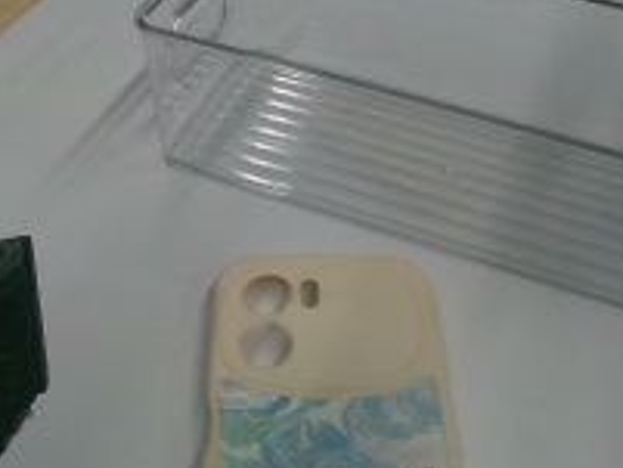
How far from the camera would you say the phone case located at 336,450 is? (in centimeters) Leave out the unit.
=> 21.1
depth of the spot at pixel 435,91
(in centimeters) Leave out the unit.
=> 34.1
Is the spot at pixel 311,227 set back farther from the camera than the spot at pixel 426,57?
=> no
Depth of the spot at pixel 491,17 from the viewer? (in centimeters) Leave out the unit.
=> 38.7
how far away is the phone case located at 336,450 from the spot at pixel 66,131
(in centimeters) Leave out the unit.
=> 19.6
Is the spot at pixel 54,172 nearer the camera than the spot at pixel 612,345 is?
=> no
